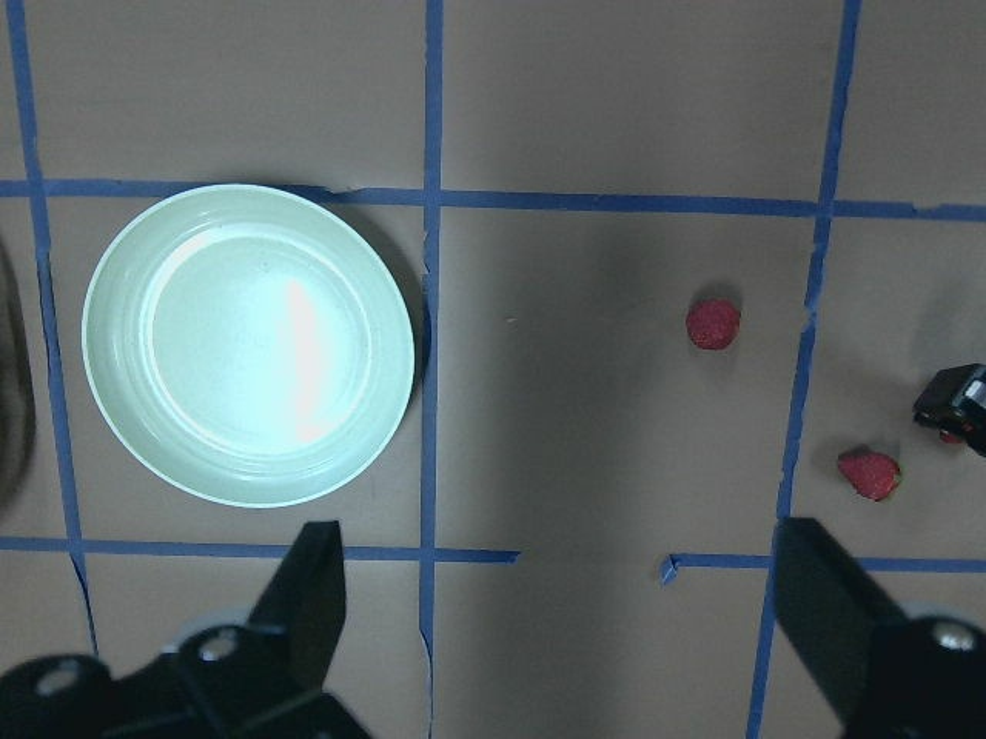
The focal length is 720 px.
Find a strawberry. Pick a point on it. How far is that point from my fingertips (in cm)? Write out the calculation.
Where the fingertips would meet: pixel (557, 540), depth ≈ 15.9 cm
Strawberry: pixel (871, 470), depth ≈ 45.3 cm
Forward = object depth − fingertip depth = 45.3 − 15.9 = 29.4 cm
Right of the fingertips ≈ 21.8 cm
Down from the fingertips ≈ 2.7 cm
Total distance = √(forward² + right² + down²) = √(29.4² + 21.8² + 2.7²) = 36.7 cm
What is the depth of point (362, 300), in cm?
43.5
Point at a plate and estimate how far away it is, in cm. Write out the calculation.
Position in the image: (248, 345)
Edge pixels: (127, 226), (367, 465)
Apparent size = √((367 − 127)² + (465 − 226)²) = 339 px
Real size ≈ 19.5 cm
Depth = focal length × real size / apparent size = 720 × 19.5 / 339 = 41.4 cm
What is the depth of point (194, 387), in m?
0.45
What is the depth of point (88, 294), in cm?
41.5
